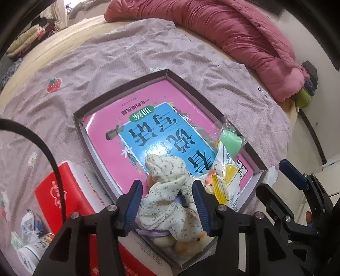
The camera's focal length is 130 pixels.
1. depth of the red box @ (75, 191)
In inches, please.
about 3.9 in
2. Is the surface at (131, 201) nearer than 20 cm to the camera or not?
yes
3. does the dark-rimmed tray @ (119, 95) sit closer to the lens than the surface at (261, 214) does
no
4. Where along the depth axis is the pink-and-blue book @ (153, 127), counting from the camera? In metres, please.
about 0.225 m
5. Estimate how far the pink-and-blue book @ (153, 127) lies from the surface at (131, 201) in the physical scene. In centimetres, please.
about 15.8 cm
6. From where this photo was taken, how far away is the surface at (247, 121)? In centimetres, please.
about 25.5 cm
